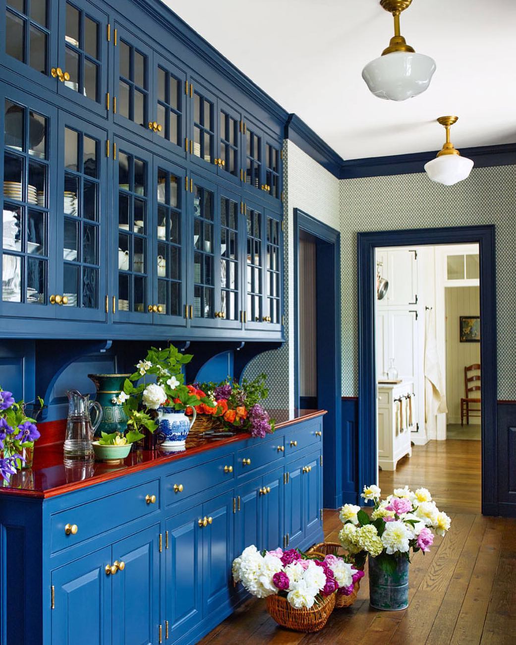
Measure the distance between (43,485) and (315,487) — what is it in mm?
2759

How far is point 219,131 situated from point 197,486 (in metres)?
1.99

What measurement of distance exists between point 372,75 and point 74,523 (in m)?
2.22

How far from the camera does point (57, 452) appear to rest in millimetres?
2781

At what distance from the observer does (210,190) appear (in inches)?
144

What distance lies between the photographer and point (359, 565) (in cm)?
342

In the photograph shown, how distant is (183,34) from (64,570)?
256 cm

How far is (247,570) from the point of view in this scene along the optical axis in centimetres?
318

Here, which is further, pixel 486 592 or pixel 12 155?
pixel 486 592

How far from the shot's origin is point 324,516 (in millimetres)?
5461

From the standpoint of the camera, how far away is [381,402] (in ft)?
24.0

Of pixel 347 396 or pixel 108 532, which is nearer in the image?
pixel 108 532

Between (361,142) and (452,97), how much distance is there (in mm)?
1117

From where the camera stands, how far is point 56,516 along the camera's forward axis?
83.0 inches

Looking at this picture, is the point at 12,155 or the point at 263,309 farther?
the point at 263,309

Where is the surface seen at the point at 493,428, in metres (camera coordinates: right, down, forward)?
(1.93, 0.87, 5.56)

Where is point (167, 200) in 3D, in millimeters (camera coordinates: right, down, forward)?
(-429, -582, 3221)

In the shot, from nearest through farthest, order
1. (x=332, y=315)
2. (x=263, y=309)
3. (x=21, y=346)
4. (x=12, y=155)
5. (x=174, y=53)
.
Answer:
(x=12, y=155) < (x=21, y=346) < (x=174, y=53) < (x=263, y=309) < (x=332, y=315)

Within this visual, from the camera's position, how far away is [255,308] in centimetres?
424

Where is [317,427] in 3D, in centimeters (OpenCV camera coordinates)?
(41, 72, 469)

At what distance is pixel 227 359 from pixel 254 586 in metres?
1.76

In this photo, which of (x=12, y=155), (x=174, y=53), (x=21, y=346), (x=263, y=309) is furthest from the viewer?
(x=263, y=309)

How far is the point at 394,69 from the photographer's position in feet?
9.64
